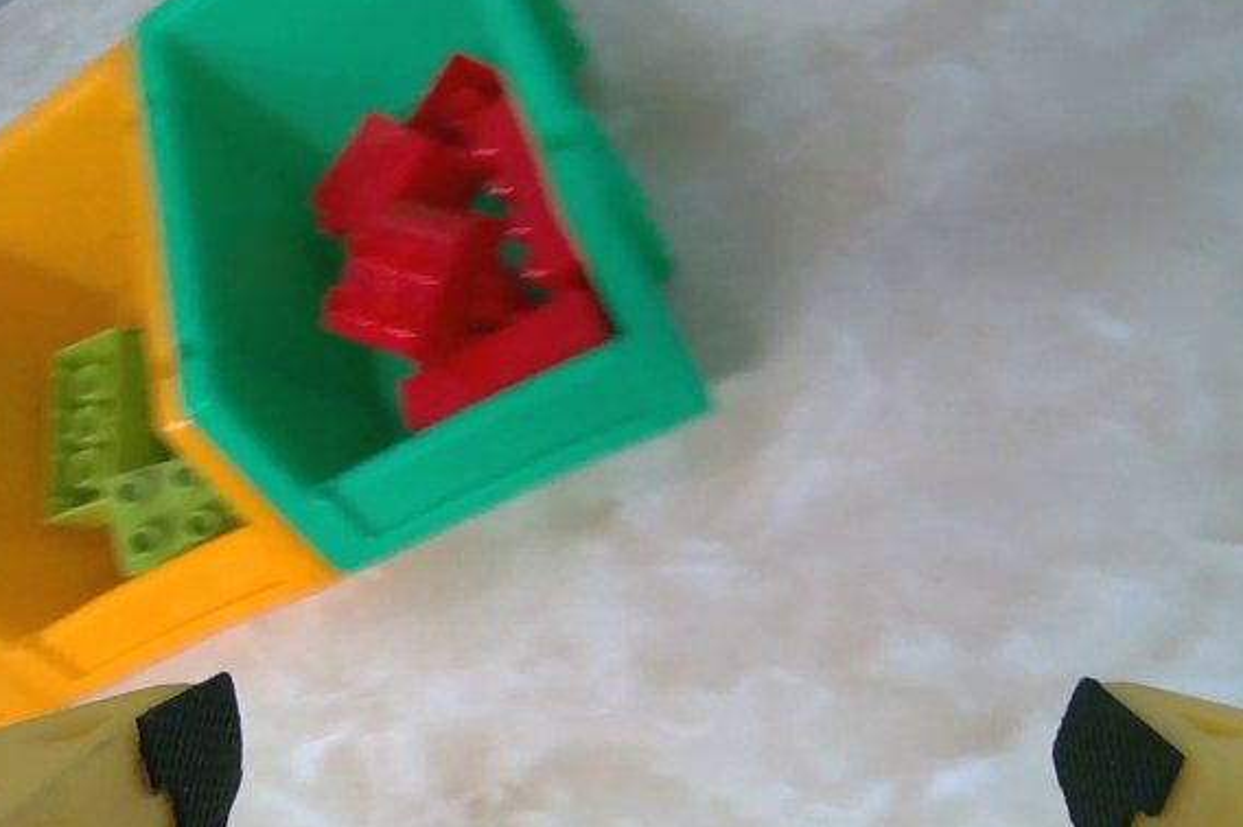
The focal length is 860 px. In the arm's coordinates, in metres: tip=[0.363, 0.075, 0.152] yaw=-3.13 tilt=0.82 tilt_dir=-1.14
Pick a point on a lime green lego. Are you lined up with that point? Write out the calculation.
Lime green lego: at (101, 438)
Spot straight below the gripper: (862, 685)
Gap right in the image ≈ -0.247 m
Gap up in the image ≈ 0.081 m
Image right, in the arm's axes = (cos(yaw), sin(yaw)) = (cos(-3.13), sin(-3.13)) = (-1.000, -0.012)
Image up, in the arm's axes = (-sin(yaw), cos(yaw)) = (0.012, -1.000)
Move = gap right × image right + gap up × image up = -0.247 × (-1.000, -0.012) + 0.081 × (0.012, -1.000) = (0.248, -0.078) m
Goal = tip + move = (0.363, 0.075) + (0.248, -0.078) = (0.611, -0.003) m
Length of the move = √(0.248² + (-0.078)²) = 0.260 m
Lined up (within 0.02 m)? 0.260 ≥ 0.02, so no
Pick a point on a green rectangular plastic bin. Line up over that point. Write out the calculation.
Green rectangular plastic bin: at (329, 22)
Spot straight below the gripper: (862, 685)
Gap right in the image ≈ -0.146 m
Gap up in the image ≈ 0.207 m
Image right, in the arm's axes = (cos(yaw), sin(yaw)) = (cos(-3.13), sin(-3.13)) = (-1.000, -0.012)
Image up, in the arm's axes = (-sin(yaw), cos(yaw)) = (0.012, -1.000)
Move = gap right × image right + gap up × image up = -0.146 × (-1.000, -0.012) + 0.207 × (0.012, -1.000) = (0.148, -0.205) m
Goal = tip + move = (0.363, 0.075) + (0.148, -0.205) = (0.511, -0.130) m
Length of the move = √(0.148² + (-0.205)²) = 0.253 m
Lined up before the move (within 0.02 m)? 0.253 ≥ 0.02, so no
